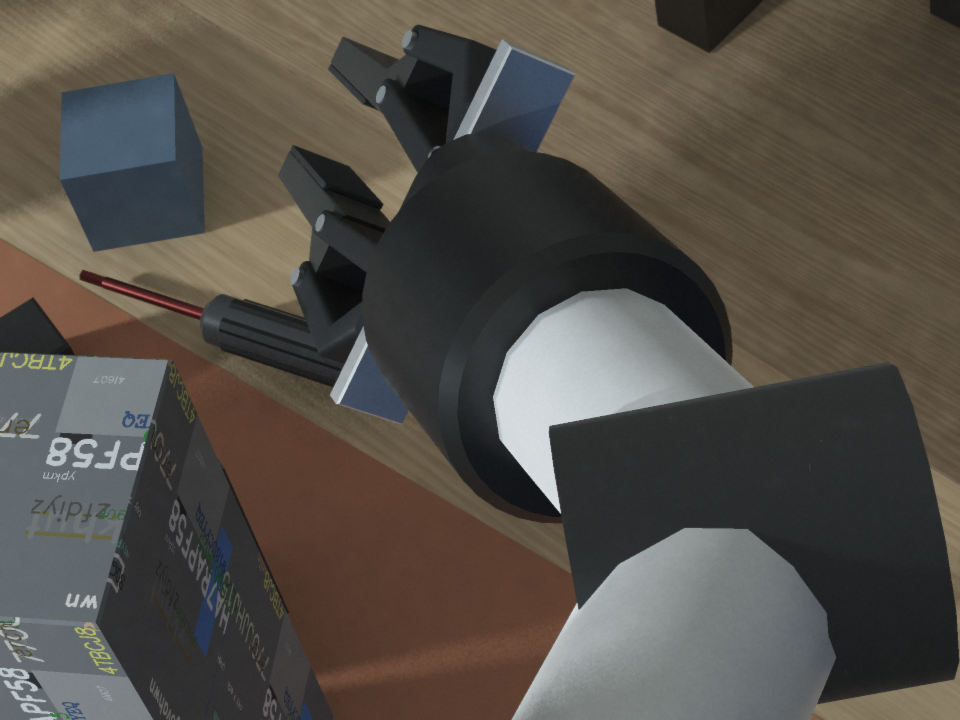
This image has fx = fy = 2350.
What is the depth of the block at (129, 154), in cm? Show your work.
Physical size ≈ 5.8 cm
Edges: (118, 83), (144, 242)
Apparent size = √((144 - 118)² + (242 - 83)²) = 161 px
Distance from the camera = focal length × physical size / apparent size = 2350 × 5.8 / 161 = 84.7 cm
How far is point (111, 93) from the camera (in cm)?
84.9
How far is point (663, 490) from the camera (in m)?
0.394
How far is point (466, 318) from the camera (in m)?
0.462
